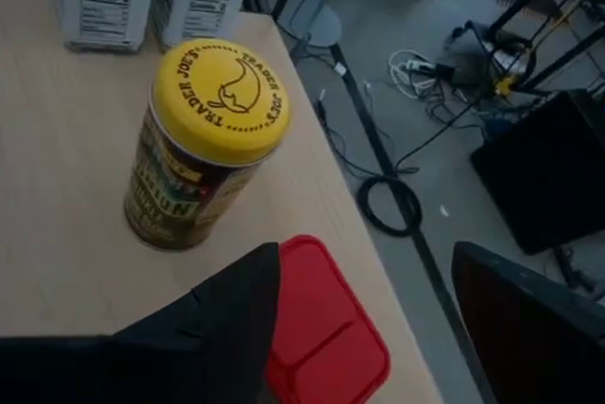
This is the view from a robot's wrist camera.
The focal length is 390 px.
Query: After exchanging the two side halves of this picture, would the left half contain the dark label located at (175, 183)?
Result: No
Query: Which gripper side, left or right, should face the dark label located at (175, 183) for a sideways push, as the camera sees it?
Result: Left
